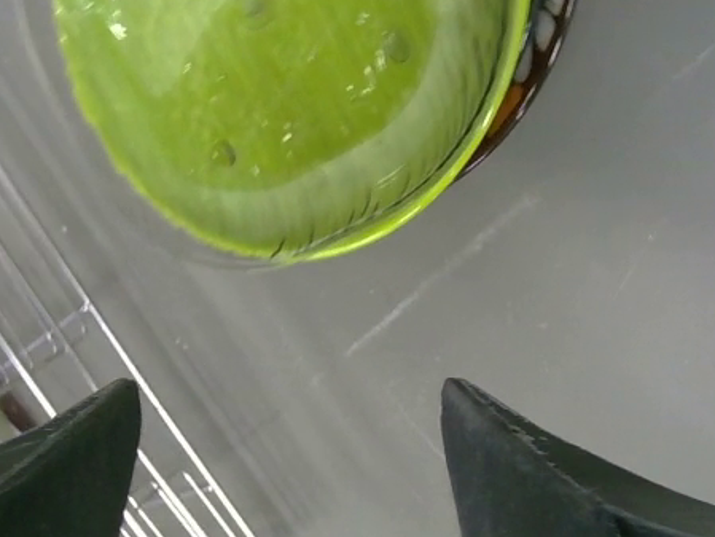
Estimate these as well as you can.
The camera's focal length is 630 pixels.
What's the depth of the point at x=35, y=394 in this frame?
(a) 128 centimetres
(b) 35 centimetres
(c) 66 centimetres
(b)
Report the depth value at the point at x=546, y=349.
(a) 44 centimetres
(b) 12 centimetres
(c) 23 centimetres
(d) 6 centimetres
(c)
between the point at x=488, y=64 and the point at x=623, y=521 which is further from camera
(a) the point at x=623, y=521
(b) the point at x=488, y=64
(b)
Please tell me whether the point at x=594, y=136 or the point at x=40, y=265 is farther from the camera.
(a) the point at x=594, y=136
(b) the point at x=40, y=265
(b)
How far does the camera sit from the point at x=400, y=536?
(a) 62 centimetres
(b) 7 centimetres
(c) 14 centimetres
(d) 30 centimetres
(d)
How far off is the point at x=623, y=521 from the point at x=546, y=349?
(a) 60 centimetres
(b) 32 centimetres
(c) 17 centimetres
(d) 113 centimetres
(c)
